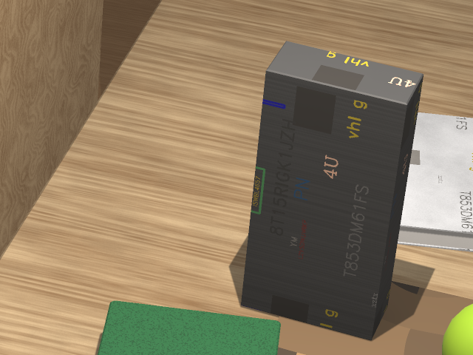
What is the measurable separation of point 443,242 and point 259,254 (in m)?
0.158

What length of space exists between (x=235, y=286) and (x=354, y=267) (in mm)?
97

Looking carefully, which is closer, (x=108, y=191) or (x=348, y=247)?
(x=348, y=247)

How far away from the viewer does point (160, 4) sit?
1.619 m

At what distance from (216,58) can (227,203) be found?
197 millimetres

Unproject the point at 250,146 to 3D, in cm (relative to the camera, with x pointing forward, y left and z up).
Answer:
(145.4, -1.0, 2.2)

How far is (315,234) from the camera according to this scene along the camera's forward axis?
1245mm

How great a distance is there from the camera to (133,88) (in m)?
1.507

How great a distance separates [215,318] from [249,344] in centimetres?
3.1

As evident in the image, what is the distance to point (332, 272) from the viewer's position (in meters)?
1.255

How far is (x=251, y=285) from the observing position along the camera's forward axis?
50.41 inches

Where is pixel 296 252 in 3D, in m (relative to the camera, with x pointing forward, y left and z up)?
(1.256, -0.037, -0.046)

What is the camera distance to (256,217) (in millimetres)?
1253

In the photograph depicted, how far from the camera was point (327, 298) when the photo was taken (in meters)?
1.266

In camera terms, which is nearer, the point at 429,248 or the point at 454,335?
the point at 454,335

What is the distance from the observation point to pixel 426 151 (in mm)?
1438
